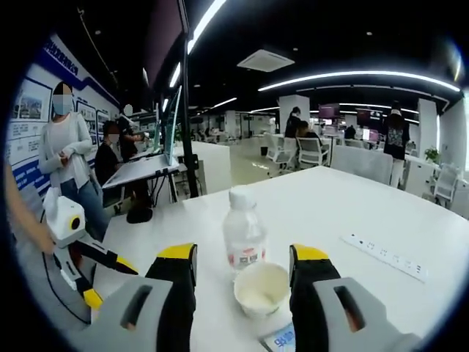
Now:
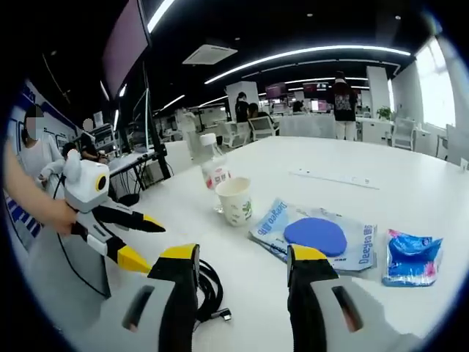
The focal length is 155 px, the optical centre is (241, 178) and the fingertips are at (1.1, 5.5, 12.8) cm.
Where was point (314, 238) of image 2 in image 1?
out of view
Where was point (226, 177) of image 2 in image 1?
[257, 258]
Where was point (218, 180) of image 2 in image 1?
[244, 261]
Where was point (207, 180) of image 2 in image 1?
[230, 254]
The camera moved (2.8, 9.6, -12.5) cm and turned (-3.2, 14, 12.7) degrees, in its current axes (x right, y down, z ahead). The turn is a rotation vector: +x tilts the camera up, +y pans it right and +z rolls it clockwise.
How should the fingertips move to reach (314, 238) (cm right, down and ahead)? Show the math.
Match in image 1: out of view, so can't triangulate
Depth by eye ~ 21.6 cm
Right of the camera ~ 11.7 cm
Down from the camera ~ 9.7 cm
From the fingertips = (right, down, depth) - fingertips = (11.7, 9.7, 21.6) - (1.1, 5.5, 12.8) = (10.6, 4.2, 8.8) cm
If I closed now, would that point be between the fingertips? no
